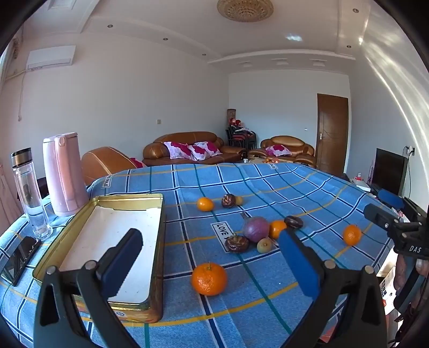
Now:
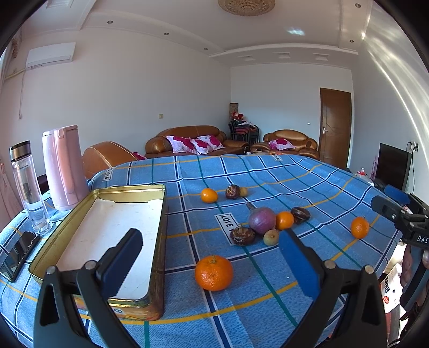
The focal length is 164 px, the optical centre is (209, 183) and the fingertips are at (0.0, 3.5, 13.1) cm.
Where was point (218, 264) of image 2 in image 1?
[213, 271]
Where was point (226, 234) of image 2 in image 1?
[221, 242]
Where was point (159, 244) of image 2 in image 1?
[158, 251]
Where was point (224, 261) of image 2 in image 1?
[218, 268]
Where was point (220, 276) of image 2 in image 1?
[215, 282]
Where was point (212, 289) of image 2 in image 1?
[208, 294]
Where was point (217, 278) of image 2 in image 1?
[212, 284]
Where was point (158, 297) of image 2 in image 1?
[158, 301]
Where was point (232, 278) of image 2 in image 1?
[227, 284]
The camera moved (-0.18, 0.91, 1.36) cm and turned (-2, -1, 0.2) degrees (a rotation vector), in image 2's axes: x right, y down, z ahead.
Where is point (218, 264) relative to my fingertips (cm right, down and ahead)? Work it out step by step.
Match in image 1: (213, 271)
Lens distortion: too large to triangulate
Estimated depth ~ 17.3 cm
Right of the camera ~ 1.0 cm
Down from the camera ~ 9.4 cm
Offset = (right, down, depth) - fingertips = (1.0, 9.4, 17.3) - (0.0, 3.5, 13.1) = (1.0, 5.9, 4.2) cm
Would the fingertips close on that exact spot? no
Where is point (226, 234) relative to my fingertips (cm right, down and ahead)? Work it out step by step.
Match in image 1: (221, 242)
Lens distortion: small
Without the rotation = (221, 242) rotated by (2, 1, -0.2) degrees = (224, 236)
Disparity in x = 224 - 226 = -2 px, too small to triangulate
Estimated depth ~ 27.9 cm
Right of the camera ~ 2.9 cm
Down from the camera ~ 9.1 cm
Offset = (right, down, depth) - fingertips = (2.9, 9.1, 27.9) - (0.0, 3.5, 13.1) = (2.9, 5.6, 14.8) cm
Would the fingertips close on that exact spot? no
